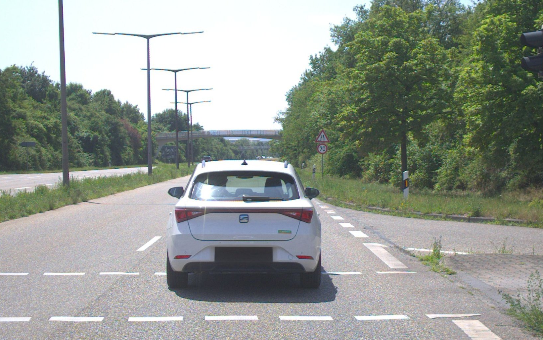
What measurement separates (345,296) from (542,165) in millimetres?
21613

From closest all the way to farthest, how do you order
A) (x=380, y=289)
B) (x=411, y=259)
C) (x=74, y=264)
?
(x=380, y=289), (x=74, y=264), (x=411, y=259)

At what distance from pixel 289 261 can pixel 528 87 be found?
873 inches

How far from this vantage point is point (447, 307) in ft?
37.0

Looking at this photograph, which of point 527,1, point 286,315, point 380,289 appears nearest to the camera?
point 286,315

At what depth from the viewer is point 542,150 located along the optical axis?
109 feet

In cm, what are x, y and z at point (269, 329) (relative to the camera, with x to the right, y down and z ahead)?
(-2, 138, 987)

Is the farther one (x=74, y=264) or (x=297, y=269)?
(x=74, y=264)

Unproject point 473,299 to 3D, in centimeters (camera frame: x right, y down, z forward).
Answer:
(213, 136, 1197)

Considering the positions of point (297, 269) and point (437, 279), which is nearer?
point (297, 269)

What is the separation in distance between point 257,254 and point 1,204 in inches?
605

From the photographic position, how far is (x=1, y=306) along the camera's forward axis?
11201 millimetres

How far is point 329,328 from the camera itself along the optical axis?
32.9ft

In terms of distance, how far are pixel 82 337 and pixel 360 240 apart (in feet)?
36.1

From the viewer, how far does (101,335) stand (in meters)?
9.45

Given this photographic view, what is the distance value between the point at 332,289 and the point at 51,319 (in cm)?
365

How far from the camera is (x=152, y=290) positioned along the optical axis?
40.8ft

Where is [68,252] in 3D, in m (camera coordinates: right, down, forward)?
(-3.09, 1.25, 17.30)

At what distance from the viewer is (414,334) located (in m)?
9.62

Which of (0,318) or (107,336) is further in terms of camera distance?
(0,318)

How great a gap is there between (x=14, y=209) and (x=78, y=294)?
14.5 m

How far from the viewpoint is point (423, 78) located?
43207mm

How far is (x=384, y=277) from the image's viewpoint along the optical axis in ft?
46.0
